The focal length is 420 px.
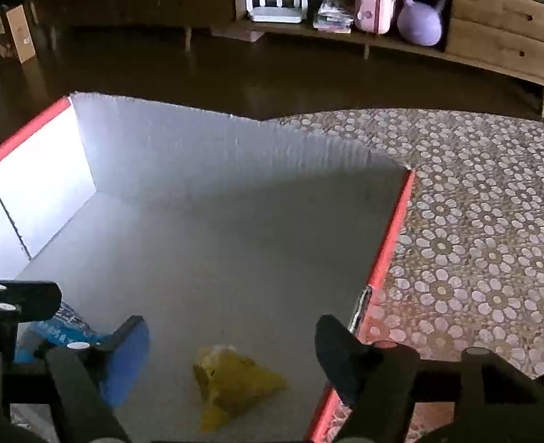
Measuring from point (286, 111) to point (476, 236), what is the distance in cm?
111.5

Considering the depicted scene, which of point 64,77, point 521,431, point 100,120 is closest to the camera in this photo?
point 521,431

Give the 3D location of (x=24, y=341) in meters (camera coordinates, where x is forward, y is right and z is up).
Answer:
(0.236, -0.161, -0.080)

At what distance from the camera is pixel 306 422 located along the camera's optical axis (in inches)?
9.00

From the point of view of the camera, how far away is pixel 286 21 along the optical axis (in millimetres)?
1575

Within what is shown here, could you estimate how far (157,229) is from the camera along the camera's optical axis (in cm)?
34.1

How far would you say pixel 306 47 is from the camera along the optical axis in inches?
68.18

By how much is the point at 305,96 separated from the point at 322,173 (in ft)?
4.105

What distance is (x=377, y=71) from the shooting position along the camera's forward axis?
5.179 feet

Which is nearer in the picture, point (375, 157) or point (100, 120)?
point (375, 157)

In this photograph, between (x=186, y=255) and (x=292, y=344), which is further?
(x=186, y=255)

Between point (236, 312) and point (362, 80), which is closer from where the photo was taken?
point (236, 312)

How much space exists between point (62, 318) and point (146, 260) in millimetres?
89

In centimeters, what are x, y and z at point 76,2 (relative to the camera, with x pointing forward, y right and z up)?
(169.4, -91.9, 106.7)

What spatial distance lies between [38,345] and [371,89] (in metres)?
1.458

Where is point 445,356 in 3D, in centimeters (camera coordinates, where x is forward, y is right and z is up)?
(26.2, 12.0, -9.0)

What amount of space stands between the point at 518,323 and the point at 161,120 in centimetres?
30.6

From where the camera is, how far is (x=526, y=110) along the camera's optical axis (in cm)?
140.4

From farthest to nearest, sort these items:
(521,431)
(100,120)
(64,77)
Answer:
1. (64,77)
2. (100,120)
3. (521,431)

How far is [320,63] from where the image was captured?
1623 mm

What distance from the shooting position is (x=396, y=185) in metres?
0.242

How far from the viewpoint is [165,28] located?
195.3 centimetres

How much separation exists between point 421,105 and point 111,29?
64.98 inches
